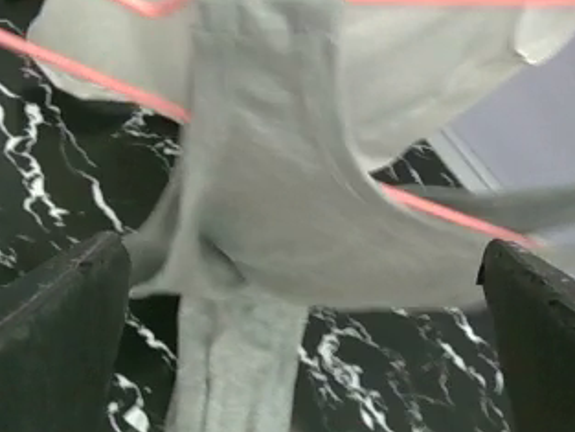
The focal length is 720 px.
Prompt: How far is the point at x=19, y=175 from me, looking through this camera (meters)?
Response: 0.593 meters

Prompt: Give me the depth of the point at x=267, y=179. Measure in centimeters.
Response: 28.4 centimeters

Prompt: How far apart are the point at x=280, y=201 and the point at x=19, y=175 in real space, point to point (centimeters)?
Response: 36.6 centimeters

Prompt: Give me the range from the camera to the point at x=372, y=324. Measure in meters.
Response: 0.659 meters

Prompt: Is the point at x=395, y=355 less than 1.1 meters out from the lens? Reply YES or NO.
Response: YES

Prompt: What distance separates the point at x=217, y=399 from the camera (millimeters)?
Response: 560 millimeters

